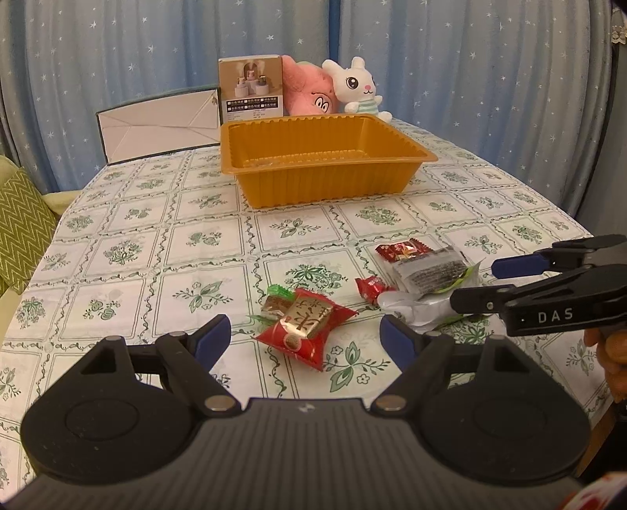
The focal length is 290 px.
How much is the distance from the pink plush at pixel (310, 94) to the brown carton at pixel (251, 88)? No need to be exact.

Roughly 13 cm in a straight line.

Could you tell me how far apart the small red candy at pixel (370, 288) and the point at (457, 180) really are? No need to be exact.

I'd say 33 cm.

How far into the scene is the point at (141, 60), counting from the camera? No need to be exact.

It's roughly 68 cm from the lens.

